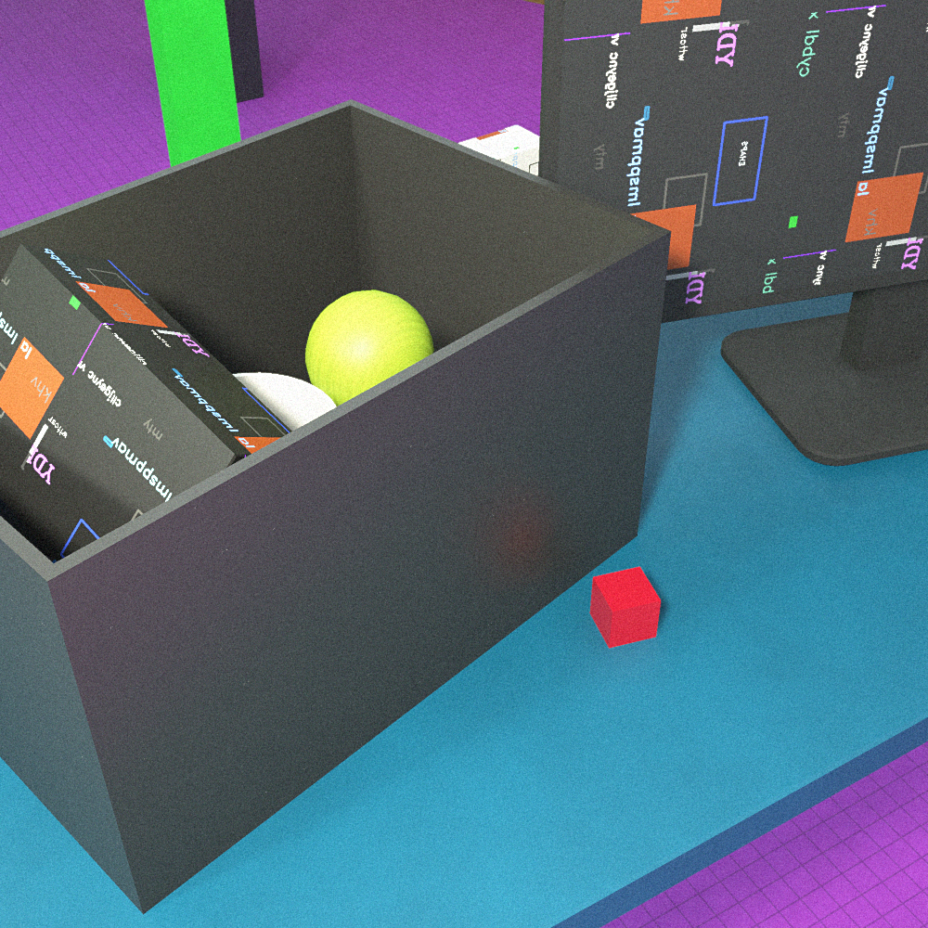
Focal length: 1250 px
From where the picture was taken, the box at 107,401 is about 55.7 cm away.
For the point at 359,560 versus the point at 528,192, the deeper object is the point at 528,192.
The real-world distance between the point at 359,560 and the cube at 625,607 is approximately 18.9 cm.
